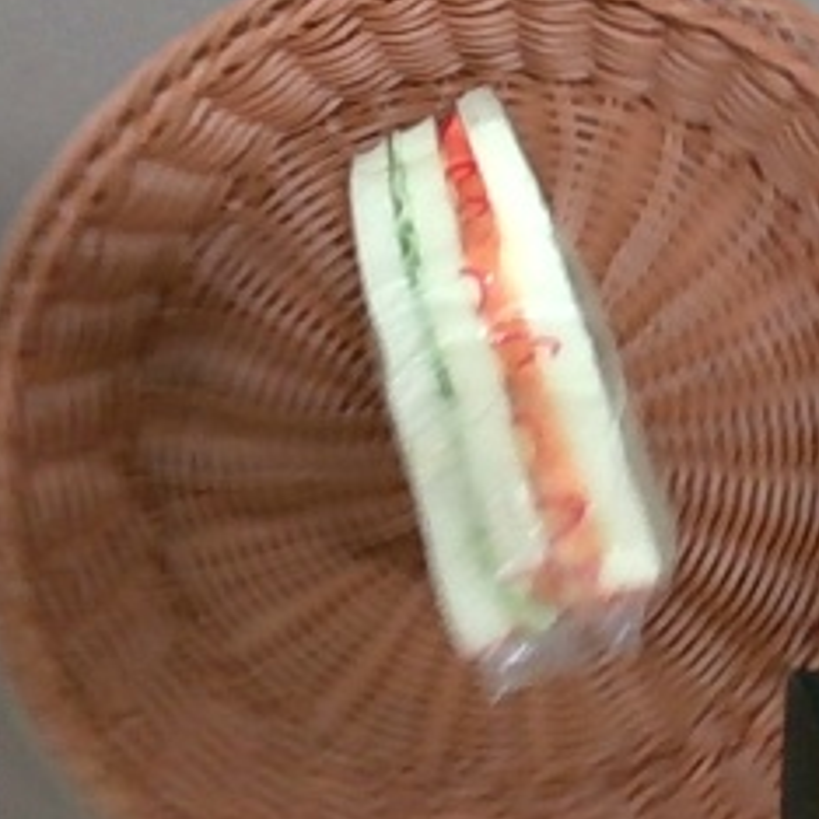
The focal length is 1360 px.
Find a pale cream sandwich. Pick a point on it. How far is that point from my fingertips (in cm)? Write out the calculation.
Where the fingertips would meet: pixel (395, 691), depth ≈ 16.3 cm
Pale cream sandwich: pixel (495, 386), depth ≈ 30.8 cm
Forward = object depth − fingertip depth = 30.8 − 16.3 = 14.5 cm
Right of the fingertips ≈ 1.2 cm
Down from the fingertips ≈ -2.3 cm
Straight-line distance = √(forward² + right² + down²) = √(14.5² + 1.2² + (-2.3)²) = 14.7 cm
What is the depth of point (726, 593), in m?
0.406
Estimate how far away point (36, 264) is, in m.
0.349
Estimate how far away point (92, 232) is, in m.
0.357
